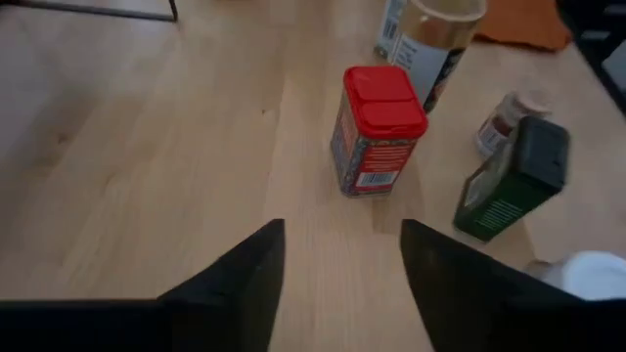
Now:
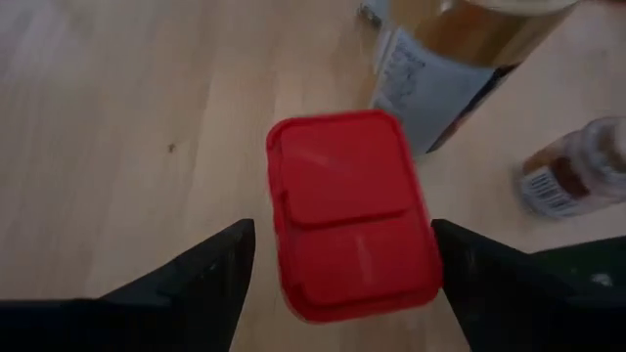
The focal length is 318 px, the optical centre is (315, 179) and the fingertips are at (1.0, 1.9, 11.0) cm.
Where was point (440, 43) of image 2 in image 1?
[424, 38]
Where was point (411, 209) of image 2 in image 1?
[412, 99]
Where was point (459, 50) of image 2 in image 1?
[433, 41]
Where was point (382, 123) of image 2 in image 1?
[398, 70]
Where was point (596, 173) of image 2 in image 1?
[513, 117]
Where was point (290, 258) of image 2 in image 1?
[359, 111]
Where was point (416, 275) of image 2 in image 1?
[415, 120]
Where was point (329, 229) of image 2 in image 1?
[376, 103]
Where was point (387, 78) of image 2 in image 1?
[396, 63]
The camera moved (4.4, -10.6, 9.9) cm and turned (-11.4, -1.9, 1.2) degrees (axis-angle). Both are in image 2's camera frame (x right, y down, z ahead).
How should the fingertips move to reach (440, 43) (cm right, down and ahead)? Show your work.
Match in image 1: (424, 38)
Lens distortion: small
With the camera's turn undone = (424, 38) rotated by (11.4, 1.9, -1.2) degrees = (446, -52)
Parallax in y = -52 - 43 = -95 px
Pixels from centre = -52 - 179 = -231 px
Depth = (focal length × move down - pixels from centre × move ahead) / parallax = (318 × (-10.6) - (-231) × 9.9) / (-95) = (-3370.8 - (-2286.9)) / (-95) = -1083.9 / (-95) = 11.4 cm
Right of the camera = (x - centre x) × depth / focal length = (440 - 315) × 11.4 / 318 = 4.5 cm
Down from the camera = (y - centre y) × depth / focal length = (43 - 179) × 11.4 / 318 = -4.9 cm
From the fingertips = (right, down, depth) - fingertips = (4.5, -4.9, 11.4) - (1.0, 1.9, 11.0) = (3.5, -6.8, 0.4) cm
Between the fingers? no
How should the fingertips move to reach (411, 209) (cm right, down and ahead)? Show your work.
Match in image 1: (412, 99)
Lens distortion: small
With the camera's turn undone = (412, 99) rotated by (11.4, 1.9, -1.2) degrees = (429, 23)
Parallax in y = 23 - 209 = -186 px
Pixels from centre = 23 - 179 = -156 px
Depth = (focal length × move down - pixels from centre × move ahead) / parallax = (318 × (-10.6) - (-156) × 9.9) / (-186) = (-3370.8 - (-1544.4)) / (-186) = -1826.4 / (-186) = 9.8 cm
Right of the camera = (x - centre x) × depth / focal length = (411 - 315) × 9.8 / 318 = 3.0 cm
Down from the camera = (y - centre y) × depth / focal length = (209 - 179) × 9.8 / 318 = 0.9 cm
From the fingertips = (right, down, depth) - fingertips = (3.0, 0.9, 9.8) - (1.0, 1.9, 11.0) = (2.0, -1.0, -1.2) cm
Between the fingers? maybe
